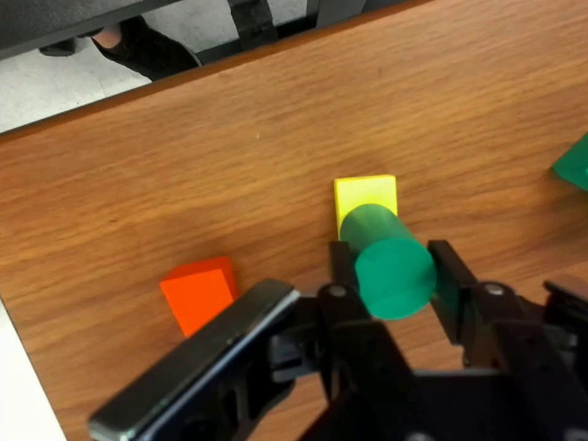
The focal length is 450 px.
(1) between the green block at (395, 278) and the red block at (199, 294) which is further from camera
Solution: the red block
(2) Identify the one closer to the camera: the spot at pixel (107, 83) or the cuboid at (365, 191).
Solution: the cuboid at (365, 191)
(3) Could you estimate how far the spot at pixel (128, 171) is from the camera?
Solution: 230 mm
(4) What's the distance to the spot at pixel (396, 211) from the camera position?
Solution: 230 mm
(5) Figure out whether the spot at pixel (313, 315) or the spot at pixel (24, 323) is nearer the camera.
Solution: the spot at pixel (313, 315)
